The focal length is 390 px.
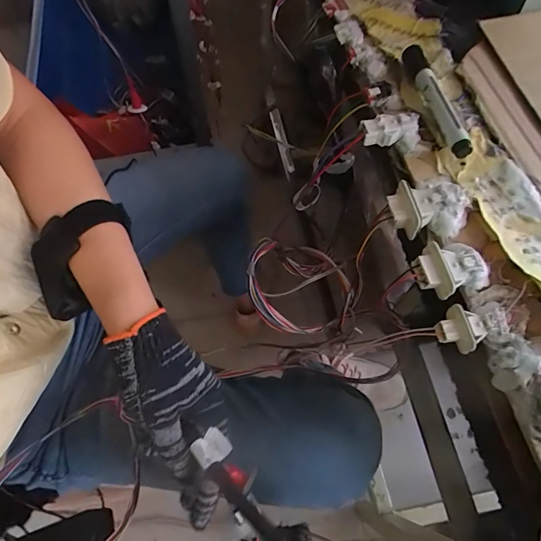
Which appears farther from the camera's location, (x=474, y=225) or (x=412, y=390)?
(x=412, y=390)

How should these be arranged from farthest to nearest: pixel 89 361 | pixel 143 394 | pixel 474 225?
pixel 89 361
pixel 474 225
pixel 143 394

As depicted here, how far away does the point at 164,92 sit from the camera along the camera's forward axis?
1.411 m

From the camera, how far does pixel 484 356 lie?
27.5cm

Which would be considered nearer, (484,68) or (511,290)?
(511,290)

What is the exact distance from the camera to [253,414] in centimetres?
36.8

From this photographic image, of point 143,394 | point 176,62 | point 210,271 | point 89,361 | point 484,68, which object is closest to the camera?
point 143,394

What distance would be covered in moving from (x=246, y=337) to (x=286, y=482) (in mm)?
730

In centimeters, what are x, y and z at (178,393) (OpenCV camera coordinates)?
(-6.5, 8.6, 27.5)

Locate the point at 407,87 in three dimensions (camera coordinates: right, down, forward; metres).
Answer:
(0.135, -0.179, 0.386)

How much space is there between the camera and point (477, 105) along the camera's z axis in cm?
37.1

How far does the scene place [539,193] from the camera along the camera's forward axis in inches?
12.76

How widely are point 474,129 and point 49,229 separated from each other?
1.206 feet

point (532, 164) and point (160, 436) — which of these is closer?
point (160, 436)

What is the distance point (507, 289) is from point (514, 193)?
0.087m

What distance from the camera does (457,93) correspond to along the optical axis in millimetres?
390

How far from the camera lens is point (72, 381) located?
44.6 centimetres

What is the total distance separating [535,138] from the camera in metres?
0.362

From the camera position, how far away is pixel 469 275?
282 mm

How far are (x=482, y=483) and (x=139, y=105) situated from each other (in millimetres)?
875

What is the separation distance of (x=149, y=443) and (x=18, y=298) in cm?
15.0

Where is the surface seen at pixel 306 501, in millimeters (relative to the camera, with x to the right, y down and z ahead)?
(33, 210, 358)

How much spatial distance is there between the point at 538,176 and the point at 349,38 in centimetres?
24.3
